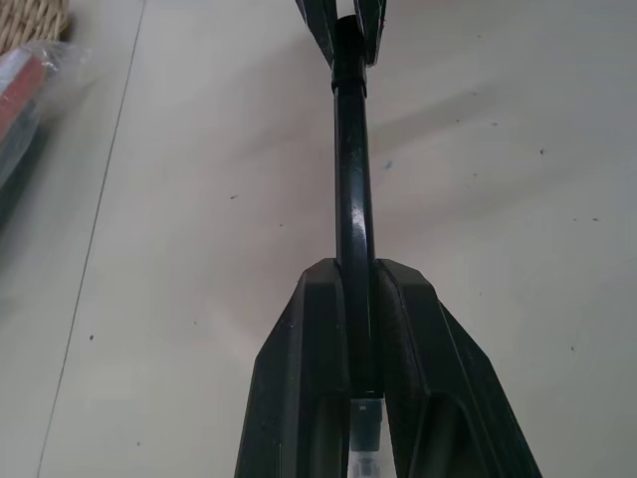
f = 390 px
For the marker @ (353,198) and the spot at (553,148), whose distance to the camera is larger?

The spot at (553,148).

I'd like to know which is nearer the camera: the spot at (274,346) or the spot at (364,46).

The spot at (274,346).

How far is the marker @ (353,198) from the spot at (364,46)?

5.1 centimeters.

Estimate how far from the lens the spot at (347,267) is.

9.2 centimeters.

